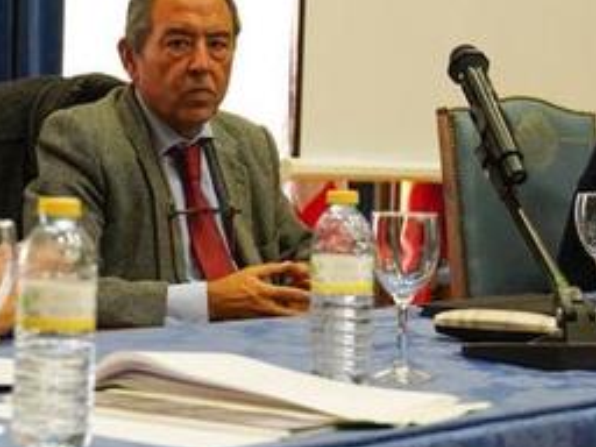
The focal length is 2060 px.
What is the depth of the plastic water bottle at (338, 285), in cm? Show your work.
Opposite edges: (342, 189), (342, 381)
Actual span ≈ 19.7 cm
Span in pixels = 381 - 189 = 192 px
Depth = focal length · actual span / span in pixels = 2060 · 19.7 / 192 = 211.4 cm
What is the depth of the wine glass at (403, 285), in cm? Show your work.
Opposite edges: (406, 211), (406, 387)
Actual span ≈ 19.0 cm
Span in pixels = 387 - 211 = 176 px
Depth = focal length · actual span / span in pixels = 2060 · 19.0 / 176 = 222.4 cm
